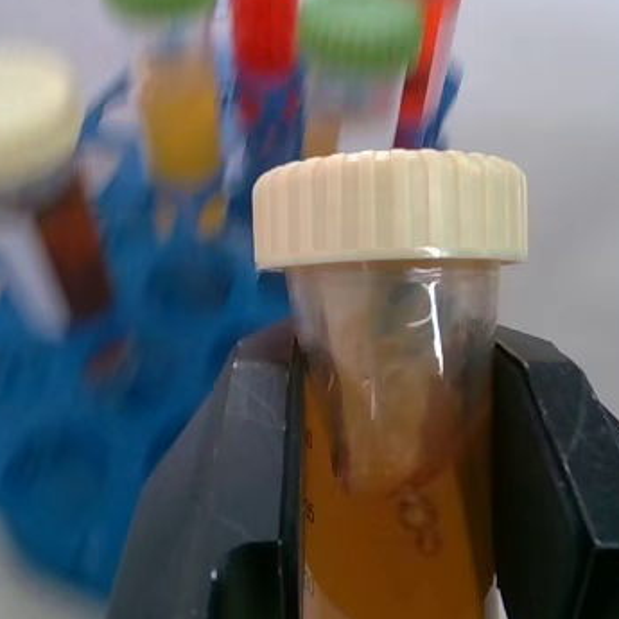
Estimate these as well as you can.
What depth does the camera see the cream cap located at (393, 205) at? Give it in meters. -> Roughly 0.075 m
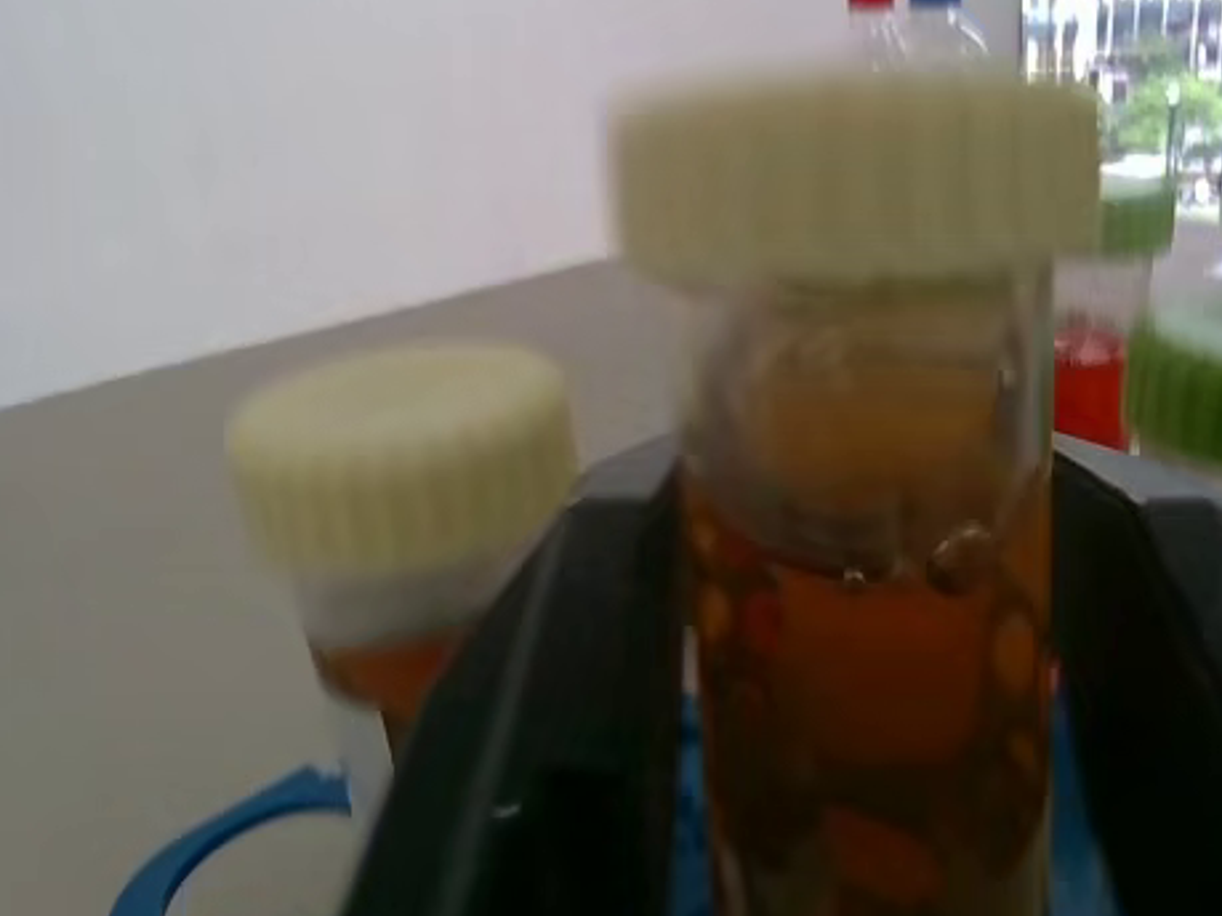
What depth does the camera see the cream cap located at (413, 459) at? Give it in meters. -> Roughly 0.104 m
